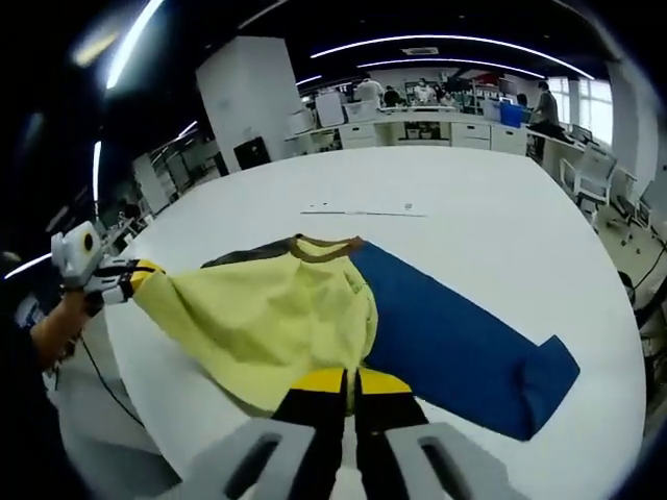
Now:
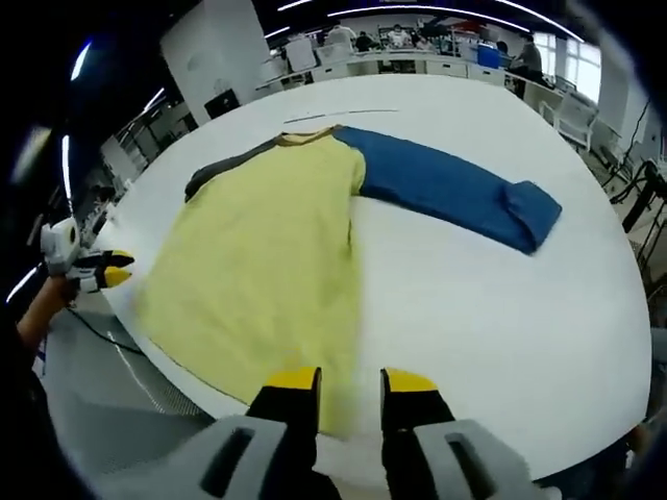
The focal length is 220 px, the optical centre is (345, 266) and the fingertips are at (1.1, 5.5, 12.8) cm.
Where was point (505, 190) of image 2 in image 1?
[525, 362]
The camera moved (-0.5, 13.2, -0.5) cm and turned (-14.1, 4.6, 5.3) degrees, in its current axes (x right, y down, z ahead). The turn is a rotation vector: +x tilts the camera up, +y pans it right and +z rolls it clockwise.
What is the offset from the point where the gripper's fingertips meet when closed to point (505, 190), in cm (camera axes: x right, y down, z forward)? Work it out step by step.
Same point in image 1: (525, 362)
Lens distortion: too large to triangulate
Depth by eye ≈ 19.8 cm
Right of the camera ≈ 19.0 cm
Down from the camera ≈ -9.0 cm
From the fingertips = (right, down, depth) - fingertips = (19.0, -9.0, 19.8) - (1.1, 5.5, 12.8) = (17.9, -14.5, 7.0) cm
Between the fingers? no
